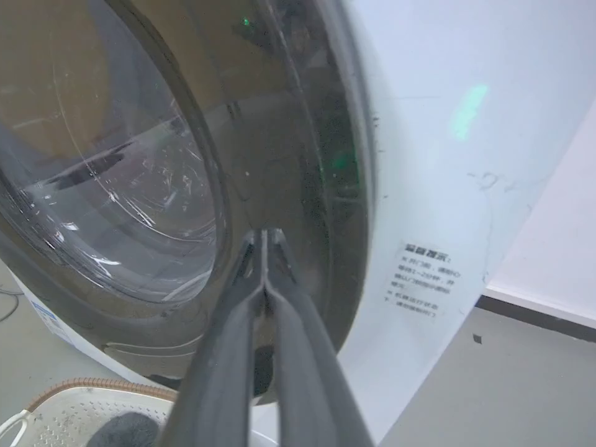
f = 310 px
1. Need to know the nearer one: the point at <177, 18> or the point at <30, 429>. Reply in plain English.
Of the point at <177, 18> and the point at <30, 429>, the camera is closer to the point at <177, 18>.
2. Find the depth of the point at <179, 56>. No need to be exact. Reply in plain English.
The camera is separated from the point at <179, 56> by 5 in.
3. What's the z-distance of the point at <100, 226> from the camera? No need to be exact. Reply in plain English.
In camera coordinates, the point at <100, 226> has a depth of 13 in.
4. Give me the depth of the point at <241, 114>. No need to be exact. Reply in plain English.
From the lens, the point at <241, 114> is about 5 in away.
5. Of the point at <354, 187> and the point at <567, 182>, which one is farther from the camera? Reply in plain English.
Seen from the camera, of the point at <567, 182> and the point at <354, 187> the further one is the point at <567, 182>.
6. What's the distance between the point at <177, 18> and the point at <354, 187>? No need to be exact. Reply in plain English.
Measured in 3D, the distance from the point at <177, 18> to the point at <354, 187> is 4 in.
